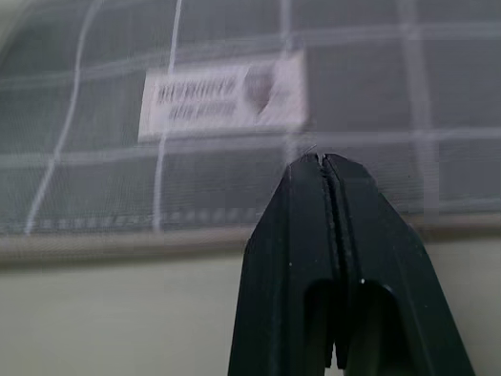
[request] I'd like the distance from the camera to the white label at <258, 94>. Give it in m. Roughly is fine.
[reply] 0.12 m
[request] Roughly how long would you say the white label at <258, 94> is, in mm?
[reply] 54 mm
